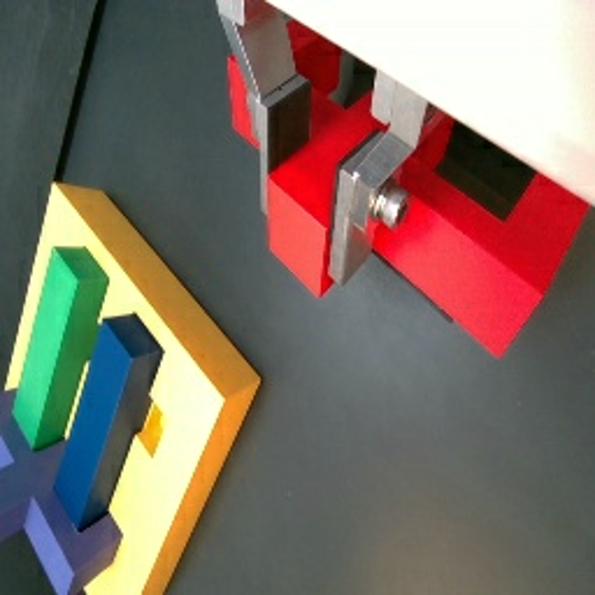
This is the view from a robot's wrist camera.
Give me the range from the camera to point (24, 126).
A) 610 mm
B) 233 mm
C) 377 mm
C)
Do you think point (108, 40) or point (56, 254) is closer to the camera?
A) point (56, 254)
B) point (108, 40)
A)
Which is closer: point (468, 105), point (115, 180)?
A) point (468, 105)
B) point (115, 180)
A)
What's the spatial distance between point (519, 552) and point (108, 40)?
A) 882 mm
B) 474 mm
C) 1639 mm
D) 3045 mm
B)
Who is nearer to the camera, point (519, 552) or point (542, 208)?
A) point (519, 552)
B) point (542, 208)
B)
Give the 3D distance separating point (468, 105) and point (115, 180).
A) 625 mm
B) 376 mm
B)
